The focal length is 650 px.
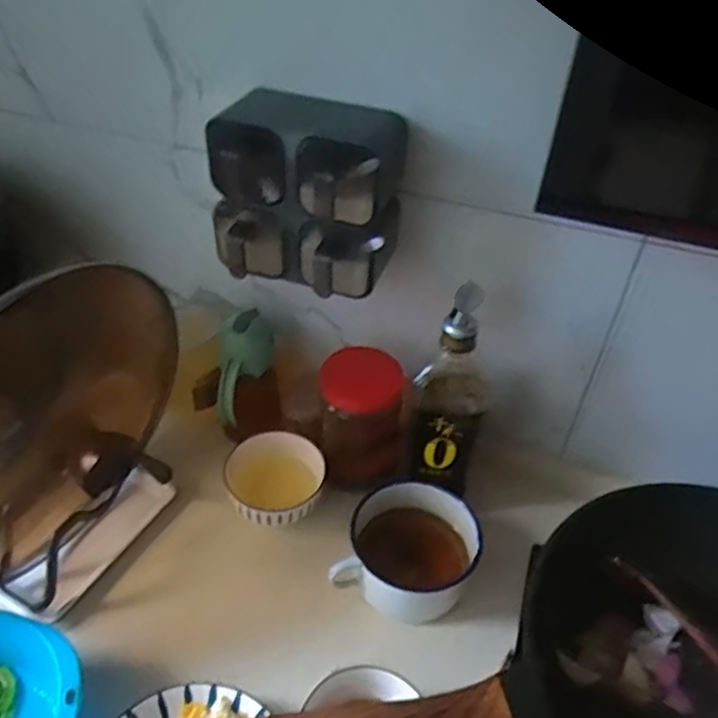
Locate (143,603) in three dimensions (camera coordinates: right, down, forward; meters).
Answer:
(-0.233, 0.264, 0.705)

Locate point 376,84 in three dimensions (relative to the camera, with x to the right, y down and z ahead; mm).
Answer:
(35, -547, 1298)

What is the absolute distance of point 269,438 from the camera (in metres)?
0.781

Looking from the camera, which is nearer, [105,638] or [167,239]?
[105,638]

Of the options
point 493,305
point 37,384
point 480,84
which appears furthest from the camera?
point 480,84

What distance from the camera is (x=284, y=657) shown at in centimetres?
69.0

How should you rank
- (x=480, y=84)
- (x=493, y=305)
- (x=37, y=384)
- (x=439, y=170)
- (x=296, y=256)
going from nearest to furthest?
(x=296, y=256) < (x=493, y=305) < (x=37, y=384) < (x=480, y=84) < (x=439, y=170)

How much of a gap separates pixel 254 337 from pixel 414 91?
2.584 ft

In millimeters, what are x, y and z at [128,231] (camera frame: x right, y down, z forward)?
(-286, -158, 810)

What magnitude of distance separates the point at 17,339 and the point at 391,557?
0.499 meters

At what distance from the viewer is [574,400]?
2.517 ft

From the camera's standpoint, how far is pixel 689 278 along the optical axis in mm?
772

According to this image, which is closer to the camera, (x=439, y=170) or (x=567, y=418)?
(x=567, y=418)

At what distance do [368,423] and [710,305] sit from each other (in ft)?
1.399

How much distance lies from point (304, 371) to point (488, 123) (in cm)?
79.1

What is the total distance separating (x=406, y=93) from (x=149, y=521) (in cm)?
96.9

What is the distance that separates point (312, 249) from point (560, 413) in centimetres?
36.8

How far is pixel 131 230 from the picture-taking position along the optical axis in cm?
81.1

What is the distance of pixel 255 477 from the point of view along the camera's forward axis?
0.782m

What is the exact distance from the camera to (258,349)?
772 mm

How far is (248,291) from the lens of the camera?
2.836 feet

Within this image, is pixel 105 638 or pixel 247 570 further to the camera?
pixel 247 570

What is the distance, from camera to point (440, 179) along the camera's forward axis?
1.496 m
